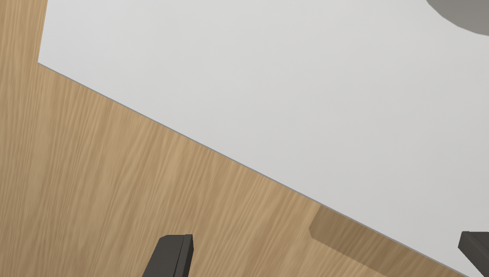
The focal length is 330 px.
In the photo, pixel 393,236 is found to the right of the gripper.
Only counting the approach direction, pixel 93,46 is forward of the fingertip plane by 7 inches.
Lining my fingers up with pixel 93,46 takes a sideways move of 5 inches left.
In the tool frame, the up-or-down offset from the tool line to pixel 93,46 is 1 inch up.
Relative to my fingers, pixel 340,46 is on my right.
Along the tool axis, pixel 393,236 sits beyond the tool tip by 4 inches.
Along the gripper's pointing direction, pixel 340,46 lies ahead of the fingertips by 5 inches.
